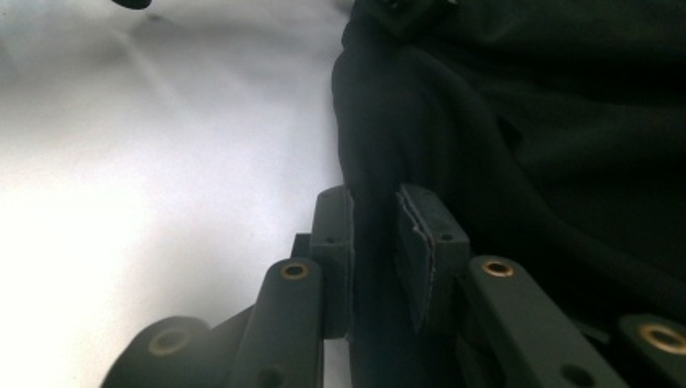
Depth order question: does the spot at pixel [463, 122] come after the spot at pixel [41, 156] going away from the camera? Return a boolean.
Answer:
False
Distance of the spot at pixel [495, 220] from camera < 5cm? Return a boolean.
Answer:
False
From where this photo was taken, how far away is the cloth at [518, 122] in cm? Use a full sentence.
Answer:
The cloth at [518, 122] is at a depth of 14.0cm.
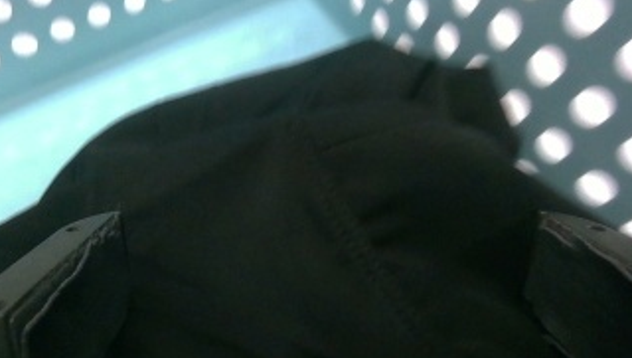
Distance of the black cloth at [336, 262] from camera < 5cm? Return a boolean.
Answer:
False
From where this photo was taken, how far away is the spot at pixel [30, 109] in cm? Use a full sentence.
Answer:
The spot at pixel [30, 109] is at a depth of 16.4cm.
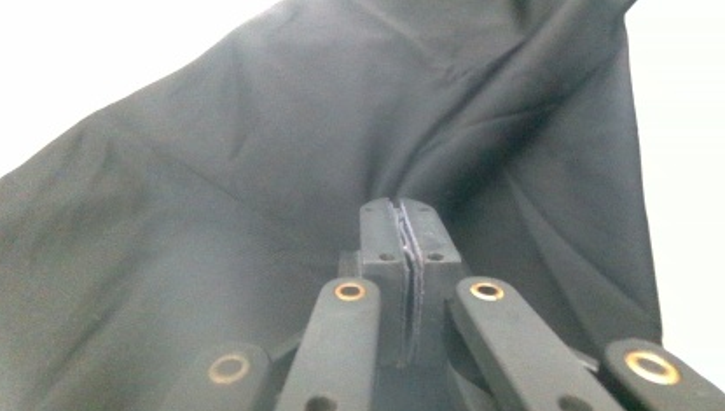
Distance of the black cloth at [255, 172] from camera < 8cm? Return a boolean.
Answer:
False
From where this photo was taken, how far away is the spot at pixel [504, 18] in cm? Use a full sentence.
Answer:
The spot at pixel [504, 18] is at a depth of 18.3cm.
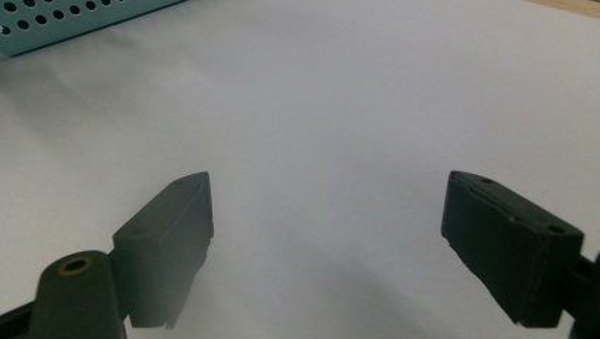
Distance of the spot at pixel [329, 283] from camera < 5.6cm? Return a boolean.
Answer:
False
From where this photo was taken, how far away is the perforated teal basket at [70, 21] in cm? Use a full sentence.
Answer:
The perforated teal basket at [70, 21] is at a depth of 30.0cm.
